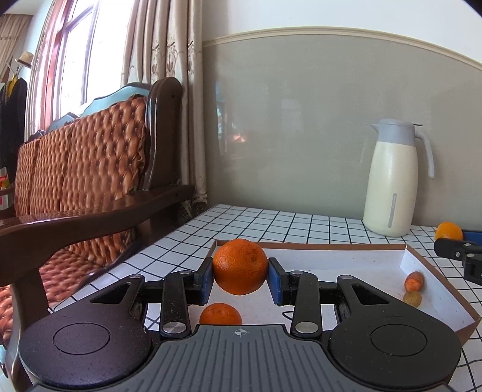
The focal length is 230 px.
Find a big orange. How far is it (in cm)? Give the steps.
Pixel: (240, 263)
Endpoints: (240, 238), (240, 295)
Size in pixels = 295 − 238 = 57 px
Real size ≈ 3.5 cm
Distance from the camera = focal length × real size / size in pixels = 230 × 3.5 / 57 = 14.1 cm
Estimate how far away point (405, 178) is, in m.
0.409
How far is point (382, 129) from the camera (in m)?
0.429
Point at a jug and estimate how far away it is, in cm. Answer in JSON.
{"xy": [394, 170], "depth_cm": 41.7}
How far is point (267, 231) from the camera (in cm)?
50.2
